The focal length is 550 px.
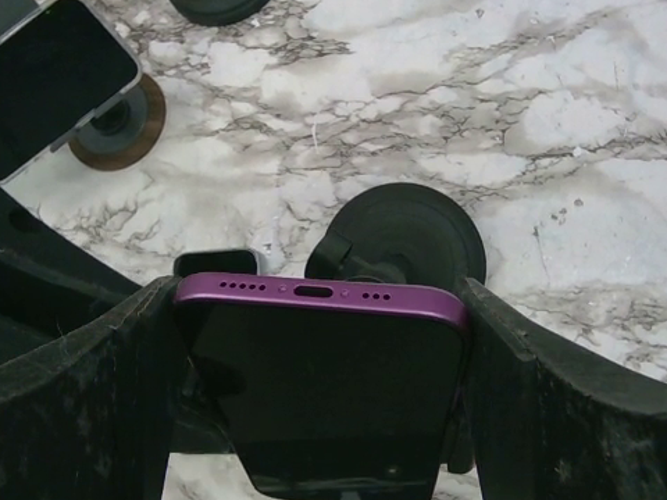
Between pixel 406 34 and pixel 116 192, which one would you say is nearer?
pixel 406 34

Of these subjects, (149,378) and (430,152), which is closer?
(149,378)

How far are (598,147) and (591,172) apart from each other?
0.019 metres

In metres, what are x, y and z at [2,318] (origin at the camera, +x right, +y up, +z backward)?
(-0.088, -0.018, -0.145)

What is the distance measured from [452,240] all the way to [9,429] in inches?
12.85

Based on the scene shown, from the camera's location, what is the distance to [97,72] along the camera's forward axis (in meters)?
0.383

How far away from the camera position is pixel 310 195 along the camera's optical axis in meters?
0.416

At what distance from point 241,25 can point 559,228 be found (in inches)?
12.08

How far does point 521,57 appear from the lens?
0.398 meters

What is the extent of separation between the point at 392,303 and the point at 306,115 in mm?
335

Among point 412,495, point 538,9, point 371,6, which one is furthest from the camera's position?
point 371,6

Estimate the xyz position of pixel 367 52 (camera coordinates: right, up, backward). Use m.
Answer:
(0.027, 0.158, -0.427)

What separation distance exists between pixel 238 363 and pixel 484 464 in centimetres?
6.1

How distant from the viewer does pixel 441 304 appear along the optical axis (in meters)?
0.117

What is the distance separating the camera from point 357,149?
0.414m

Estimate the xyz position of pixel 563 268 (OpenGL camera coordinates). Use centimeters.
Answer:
(15.6, -1.3, -36.6)

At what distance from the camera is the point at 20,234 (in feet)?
0.513

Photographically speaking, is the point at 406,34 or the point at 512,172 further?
the point at 406,34

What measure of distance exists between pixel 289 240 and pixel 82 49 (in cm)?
19.8

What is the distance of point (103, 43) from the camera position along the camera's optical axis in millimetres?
374

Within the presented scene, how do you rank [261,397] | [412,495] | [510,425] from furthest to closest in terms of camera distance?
[412,495] > [261,397] > [510,425]

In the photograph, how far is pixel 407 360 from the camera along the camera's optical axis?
4.97 inches

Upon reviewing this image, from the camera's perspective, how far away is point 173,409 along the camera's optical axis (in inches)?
5.07
